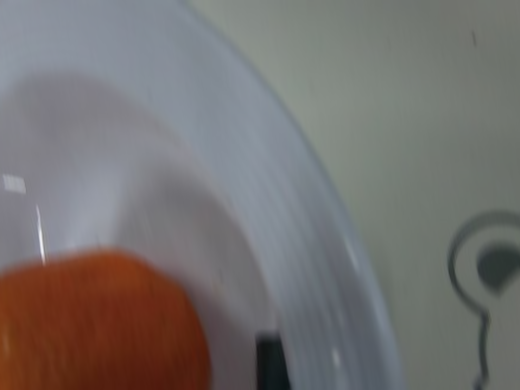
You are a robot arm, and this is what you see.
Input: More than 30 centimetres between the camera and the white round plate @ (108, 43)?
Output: Nope.
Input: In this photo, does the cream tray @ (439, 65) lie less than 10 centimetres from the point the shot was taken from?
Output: Nope.
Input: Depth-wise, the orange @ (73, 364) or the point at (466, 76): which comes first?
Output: The orange @ (73, 364).
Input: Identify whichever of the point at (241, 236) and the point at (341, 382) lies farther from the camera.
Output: The point at (241, 236).
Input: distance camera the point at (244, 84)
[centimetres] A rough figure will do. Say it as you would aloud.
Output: Thirteen centimetres.
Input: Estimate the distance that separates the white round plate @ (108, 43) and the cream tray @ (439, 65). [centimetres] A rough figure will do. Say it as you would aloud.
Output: Eleven centimetres.
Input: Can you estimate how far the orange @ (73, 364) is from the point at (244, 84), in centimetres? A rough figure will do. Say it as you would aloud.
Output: Nine centimetres.
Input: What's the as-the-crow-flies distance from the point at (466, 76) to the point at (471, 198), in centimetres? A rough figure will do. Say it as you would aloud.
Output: Four centimetres.
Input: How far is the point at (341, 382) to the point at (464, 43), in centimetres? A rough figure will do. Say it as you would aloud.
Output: Twelve centimetres.
